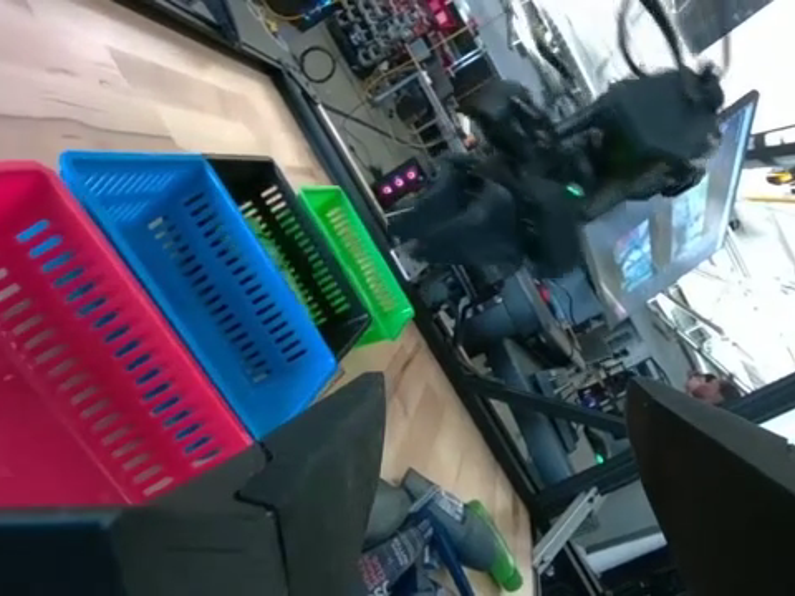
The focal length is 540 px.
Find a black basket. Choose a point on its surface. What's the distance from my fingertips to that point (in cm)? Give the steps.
Where the fingertips would meet: pixel (508, 395), depth ≈ 11.0 cm
Black basket: pixel (275, 212), depth ≈ 41.1 cm
Ahead = object depth − fingertip depth = 41.1 − 11.0 = 30.1 cm
Right of the fingertips ≈ -15.0 cm
Down from the fingertips ≈ -8.8 cm
Straight-line distance = √(ahead² + right² + down²) = √(30.1² + (-15.0)² + (-8.8)²) = 34.8 cm
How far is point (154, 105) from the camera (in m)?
0.39
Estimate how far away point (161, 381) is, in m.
0.20
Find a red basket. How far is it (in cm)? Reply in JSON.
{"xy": [80, 419], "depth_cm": 20.8}
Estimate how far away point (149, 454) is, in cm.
21.0
